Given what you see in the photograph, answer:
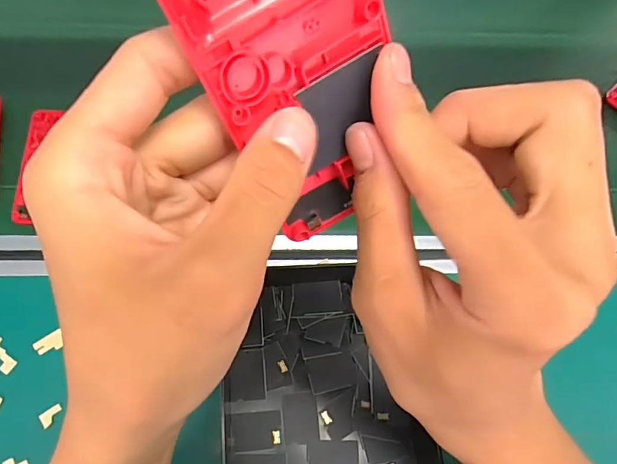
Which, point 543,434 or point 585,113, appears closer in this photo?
point 585,113

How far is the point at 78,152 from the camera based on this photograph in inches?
4.69

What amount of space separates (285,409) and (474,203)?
10.87 inches

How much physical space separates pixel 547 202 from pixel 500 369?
2.12 inches

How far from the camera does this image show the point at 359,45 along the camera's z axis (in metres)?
0.152

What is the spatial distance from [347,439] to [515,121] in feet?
0.942

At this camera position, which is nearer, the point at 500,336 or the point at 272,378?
the point at 500,336

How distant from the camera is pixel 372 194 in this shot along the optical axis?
156mm

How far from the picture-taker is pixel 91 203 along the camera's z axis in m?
0.121

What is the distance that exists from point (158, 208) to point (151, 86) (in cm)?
4.4

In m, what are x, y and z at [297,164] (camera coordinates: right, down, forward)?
(-0.004, -0.021, 0.141)

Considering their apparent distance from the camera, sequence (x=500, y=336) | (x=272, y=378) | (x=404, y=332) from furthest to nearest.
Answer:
(x=272, y=378) → (x=404, y=332) → (x=500, y=336)

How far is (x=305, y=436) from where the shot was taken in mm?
344

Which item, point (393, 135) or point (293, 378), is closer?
point (393, 135)

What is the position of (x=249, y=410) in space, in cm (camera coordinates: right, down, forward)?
(-4.9, 14.8, 34.7)

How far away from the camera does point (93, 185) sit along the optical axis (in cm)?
12.1

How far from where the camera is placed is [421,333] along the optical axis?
0.155m

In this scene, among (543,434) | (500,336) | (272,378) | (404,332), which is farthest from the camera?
(272,378)

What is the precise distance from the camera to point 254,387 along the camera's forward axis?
13.79 inches

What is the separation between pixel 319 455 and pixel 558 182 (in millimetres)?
286

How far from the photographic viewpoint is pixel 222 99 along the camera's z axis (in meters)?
0.142

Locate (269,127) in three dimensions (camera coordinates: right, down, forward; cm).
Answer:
(-1.3, -3.2, 14.2)

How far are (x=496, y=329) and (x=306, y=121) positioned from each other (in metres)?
0.086
